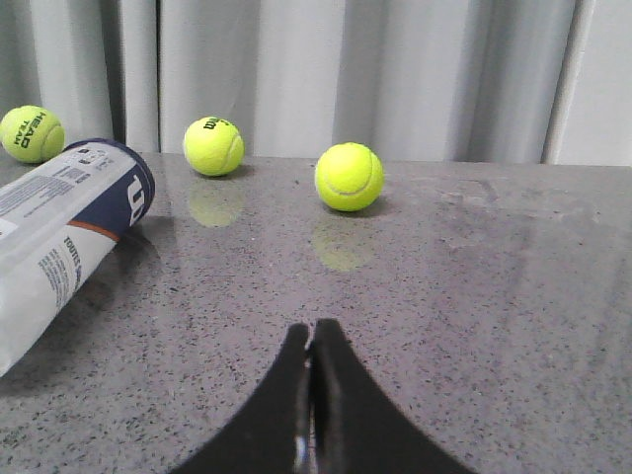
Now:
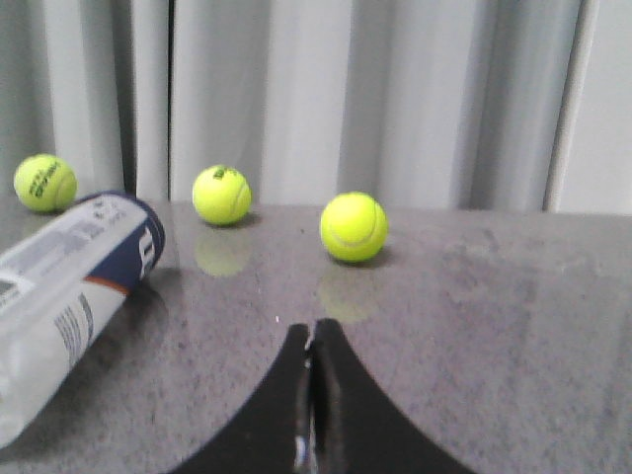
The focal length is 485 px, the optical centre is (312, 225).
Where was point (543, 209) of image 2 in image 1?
[542, 162]
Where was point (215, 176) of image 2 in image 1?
[207, 127]
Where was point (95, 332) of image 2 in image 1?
[83, 275]
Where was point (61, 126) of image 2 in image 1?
[46, 76]
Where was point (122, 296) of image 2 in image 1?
[111, 242]
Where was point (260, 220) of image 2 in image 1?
[253, 171]
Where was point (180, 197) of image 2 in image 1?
[171, 149]
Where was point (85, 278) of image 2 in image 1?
[71, 223]
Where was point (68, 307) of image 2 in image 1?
[54, 250]
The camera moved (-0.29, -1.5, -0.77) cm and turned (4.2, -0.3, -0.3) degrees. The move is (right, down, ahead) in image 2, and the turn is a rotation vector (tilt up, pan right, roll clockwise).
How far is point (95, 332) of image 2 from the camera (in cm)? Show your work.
In image 1: (83, 275)
Lens distortion: small
With the camera's turn undone = (83, 275) rotated by (-4.2, 0.3, 0.3) degrees = (83, 310)
Disparity in y = 310 − 332 = -22 px
Pixels from centre = 310 − 225 = 85 px
Depth = (focal length × move down − pixels from centre × move ahead) ÷ disparity = (485 × (-1.5) − 85 × (-0.77)) ÷ (-22) = (-727.5 − (-65.45)) ÷ (-22) = -662.05 ÷ (-22) = 30.1 cm
